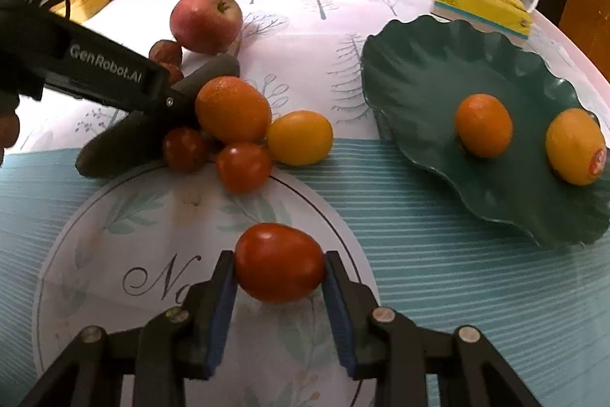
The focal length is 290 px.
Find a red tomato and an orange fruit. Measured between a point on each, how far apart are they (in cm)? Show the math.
Red tomato: at (279, 263), depth ≈ 10.5 cm
Orange fruit: at (483, 124), depth ≈ 13.5 cm
Difference in the image plane ≈ 13.1 cm
Depth difference = 13.5 − 10.5 = 3.0 cm
Total distance = √(difference in the image plane² + depth difference²) = √(13.1² + 3.0²) = 13.4 cm
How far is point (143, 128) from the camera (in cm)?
16.4
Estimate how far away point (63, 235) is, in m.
0.155
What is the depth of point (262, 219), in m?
0.152
